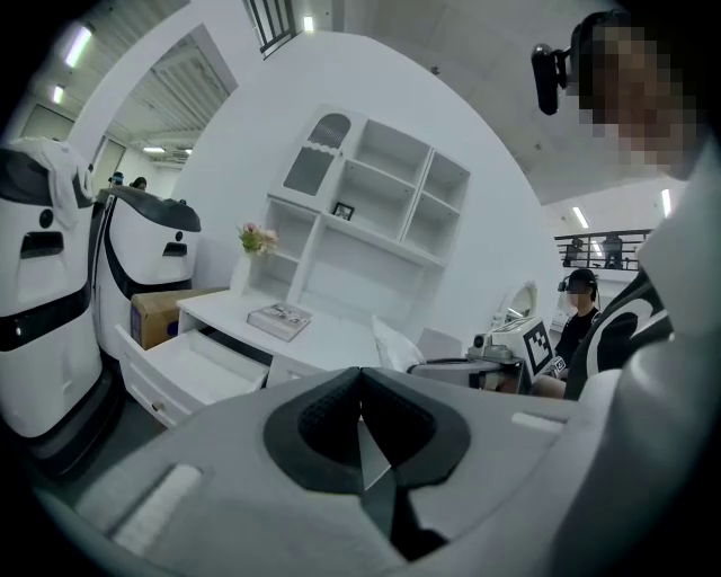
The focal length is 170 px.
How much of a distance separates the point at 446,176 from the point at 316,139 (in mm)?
864

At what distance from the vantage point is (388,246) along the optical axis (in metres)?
0.95

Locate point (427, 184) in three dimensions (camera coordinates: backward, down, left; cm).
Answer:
(-105.8, -72.8, -47.2)

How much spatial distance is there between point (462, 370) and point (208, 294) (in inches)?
33.91

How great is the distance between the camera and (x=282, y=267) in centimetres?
104.5

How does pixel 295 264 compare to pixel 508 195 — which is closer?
pixel 295 264

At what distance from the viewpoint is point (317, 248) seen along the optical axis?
39.76 inches

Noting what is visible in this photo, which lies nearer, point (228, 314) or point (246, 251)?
point (228, 314)

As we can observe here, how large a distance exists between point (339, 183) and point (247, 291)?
0.79 metres

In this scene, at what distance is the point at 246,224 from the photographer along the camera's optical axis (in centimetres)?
65.0

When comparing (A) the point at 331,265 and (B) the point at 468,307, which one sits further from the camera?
(B) the point at 468,307

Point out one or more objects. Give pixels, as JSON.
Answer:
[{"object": "drawer", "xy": [193, 365]}]

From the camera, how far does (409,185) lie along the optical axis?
2.684ft

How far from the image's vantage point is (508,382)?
14.6 centimetres

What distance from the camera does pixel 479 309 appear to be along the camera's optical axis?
124.1 centimetres

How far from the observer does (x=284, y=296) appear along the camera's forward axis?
0.99 metres

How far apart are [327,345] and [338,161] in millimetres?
886

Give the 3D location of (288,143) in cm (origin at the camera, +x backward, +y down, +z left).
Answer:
(-96.9, -104.4, 52.5)
